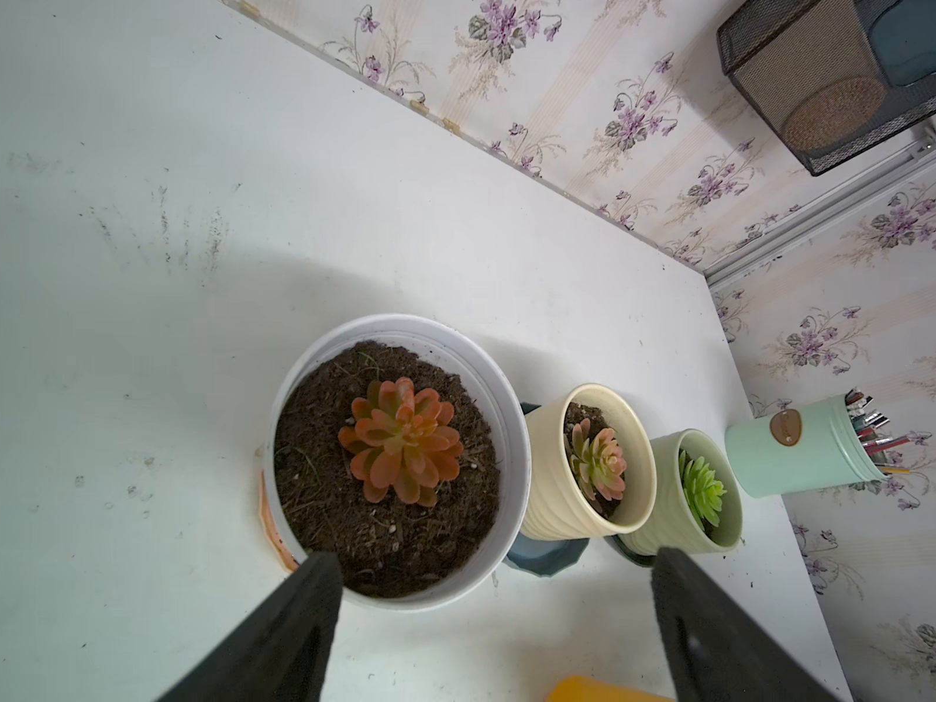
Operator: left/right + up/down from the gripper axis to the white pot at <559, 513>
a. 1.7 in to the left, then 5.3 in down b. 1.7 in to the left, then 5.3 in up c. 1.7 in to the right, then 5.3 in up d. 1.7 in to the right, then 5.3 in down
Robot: d
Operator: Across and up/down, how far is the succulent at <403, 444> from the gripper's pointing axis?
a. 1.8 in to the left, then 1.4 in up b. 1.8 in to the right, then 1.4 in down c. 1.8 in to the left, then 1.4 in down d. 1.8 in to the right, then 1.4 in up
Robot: c
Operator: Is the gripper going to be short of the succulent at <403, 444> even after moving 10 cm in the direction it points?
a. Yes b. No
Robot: b
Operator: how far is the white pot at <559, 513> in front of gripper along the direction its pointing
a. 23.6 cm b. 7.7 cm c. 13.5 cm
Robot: c
